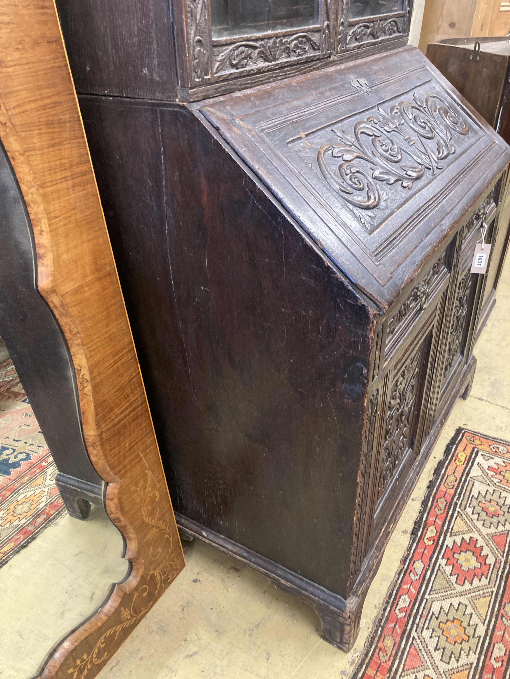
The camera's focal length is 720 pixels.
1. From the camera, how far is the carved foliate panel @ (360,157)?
148.8 centimeters
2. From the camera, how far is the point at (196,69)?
129.7 centimeters
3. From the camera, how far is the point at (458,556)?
199.0 centimeters
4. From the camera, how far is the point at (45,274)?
134.0 centimeters
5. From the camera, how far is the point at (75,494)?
171.9 centimeters
